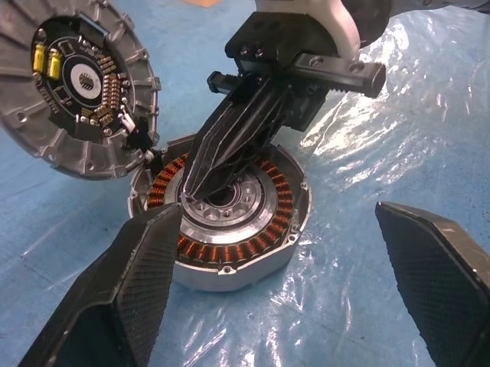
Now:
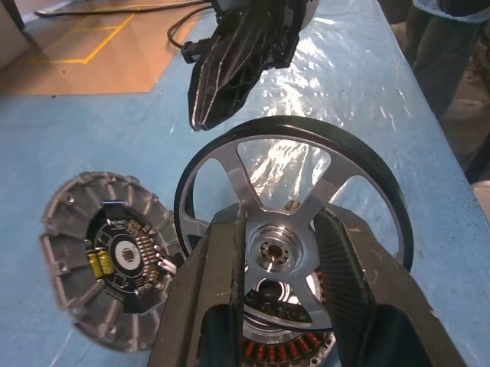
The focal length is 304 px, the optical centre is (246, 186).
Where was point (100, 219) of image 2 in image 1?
[70, 28]
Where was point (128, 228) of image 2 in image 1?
[99, 61]
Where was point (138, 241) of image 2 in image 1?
[105, 79]
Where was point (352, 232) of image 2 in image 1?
on the gripper
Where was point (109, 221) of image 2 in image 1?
[80, 37]
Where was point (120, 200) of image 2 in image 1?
[103, 29]
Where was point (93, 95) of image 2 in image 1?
out of view
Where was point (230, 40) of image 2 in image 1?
moved
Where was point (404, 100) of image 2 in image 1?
[469, 99]
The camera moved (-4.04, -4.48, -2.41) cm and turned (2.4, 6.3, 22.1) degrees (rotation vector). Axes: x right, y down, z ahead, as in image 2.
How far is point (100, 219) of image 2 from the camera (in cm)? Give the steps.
In image 1: (70, 28)
Lens distortion: small
Corrected for the turn = (70, 28) rotated by (-2.4, -6.3, -22.1) degrees = (-23, 120)
Shift in x = -23 - 100 = -123 px
Pixels from centre = -23 - 246 = -269 px
Depth = (focal length · move right - pixels from centre · move ahead) / shift = (304 · (-4.04) - (-269) · (-2.41)) / (-123) = (-1228.16 - 648.29) / (-123) = -1876.45 / (-123) = 15.3 cm
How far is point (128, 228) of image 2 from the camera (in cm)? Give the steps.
In image 1: (99, 61)
Lens distortion: small
Corrected for the turn = (99, 61) rotated by (-2.4, -6.3, -22.1) degrees = (21, 141)
Shift in x = 21 - 128 = -107 px
Pixels from centre = 21 - 246 = -225 px
Depth = (focal length · move right - pixels from centre · move ahead) / shift = (304 · (-4.04) - (-225) · (-2.41)) / (-107) = (-1228.16 - 542.25) / (-107) = -1770.41 / (-107) = 16.5 cm
